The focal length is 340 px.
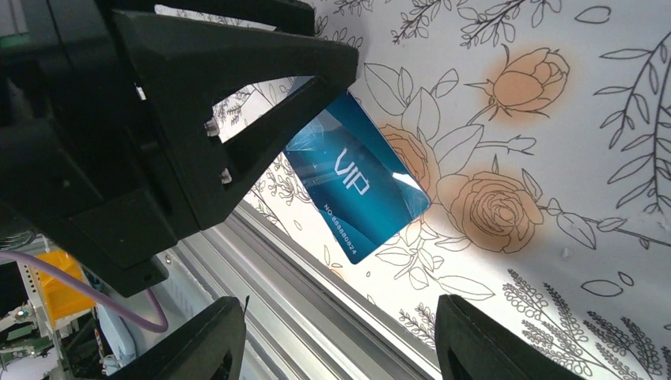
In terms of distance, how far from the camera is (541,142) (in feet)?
0.314

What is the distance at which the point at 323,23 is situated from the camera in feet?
0.468

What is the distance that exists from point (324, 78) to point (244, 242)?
0.141 m

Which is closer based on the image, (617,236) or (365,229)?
(617,236)

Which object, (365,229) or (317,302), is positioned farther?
(317,302)

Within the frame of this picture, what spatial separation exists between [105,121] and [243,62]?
3.5cm

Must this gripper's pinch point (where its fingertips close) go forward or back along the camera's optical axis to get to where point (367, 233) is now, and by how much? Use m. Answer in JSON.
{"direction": "forward", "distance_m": 0.049}

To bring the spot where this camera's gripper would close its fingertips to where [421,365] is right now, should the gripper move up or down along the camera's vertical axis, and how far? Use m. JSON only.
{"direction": "down", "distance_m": 0.039}

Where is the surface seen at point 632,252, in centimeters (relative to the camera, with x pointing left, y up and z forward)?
(-7.6, -1.5, 8.6)

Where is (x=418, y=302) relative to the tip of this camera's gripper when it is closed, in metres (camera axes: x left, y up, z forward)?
(-0.031, -0.010, 0.042)

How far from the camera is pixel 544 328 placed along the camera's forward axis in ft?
0.344

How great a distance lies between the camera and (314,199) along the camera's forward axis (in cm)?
16.0

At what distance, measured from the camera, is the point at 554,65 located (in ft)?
0.295

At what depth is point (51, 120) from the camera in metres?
0.058

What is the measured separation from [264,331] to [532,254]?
18.1 cm

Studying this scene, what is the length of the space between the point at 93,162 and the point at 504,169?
109 millimetres

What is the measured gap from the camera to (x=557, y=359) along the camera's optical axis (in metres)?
0.104

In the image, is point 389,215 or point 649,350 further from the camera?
point 389,215

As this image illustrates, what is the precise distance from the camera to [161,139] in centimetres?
8.3

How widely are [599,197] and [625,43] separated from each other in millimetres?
38

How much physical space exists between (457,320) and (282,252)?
0.134 metres

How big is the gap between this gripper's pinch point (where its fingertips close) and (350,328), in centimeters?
8.2

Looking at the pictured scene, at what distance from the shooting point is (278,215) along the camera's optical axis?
0.195 meters

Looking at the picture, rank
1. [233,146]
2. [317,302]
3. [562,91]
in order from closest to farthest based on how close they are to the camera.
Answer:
1. [562,91]
2. [233,146]
3. [317,302]

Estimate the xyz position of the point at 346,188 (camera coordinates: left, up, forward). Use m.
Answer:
(-0.004, 0.002, 0.147)

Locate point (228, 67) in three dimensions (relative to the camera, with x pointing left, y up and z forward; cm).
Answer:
(2.7, 3.1, 8.4)

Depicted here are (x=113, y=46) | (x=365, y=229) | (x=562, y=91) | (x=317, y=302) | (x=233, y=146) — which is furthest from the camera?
(x=317, y=302)
